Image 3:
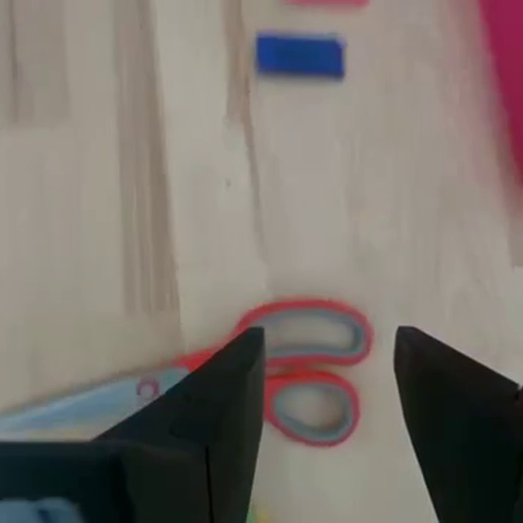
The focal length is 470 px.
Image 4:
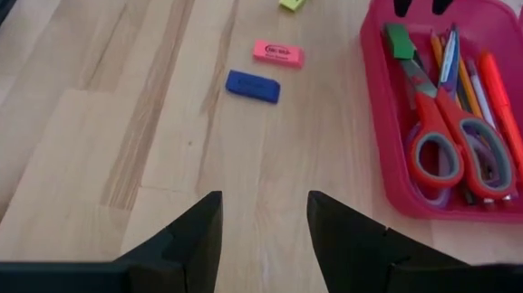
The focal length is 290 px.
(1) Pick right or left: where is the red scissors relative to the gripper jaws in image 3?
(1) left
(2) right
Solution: (1)
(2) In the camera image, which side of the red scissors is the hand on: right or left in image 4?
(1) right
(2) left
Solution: (2)
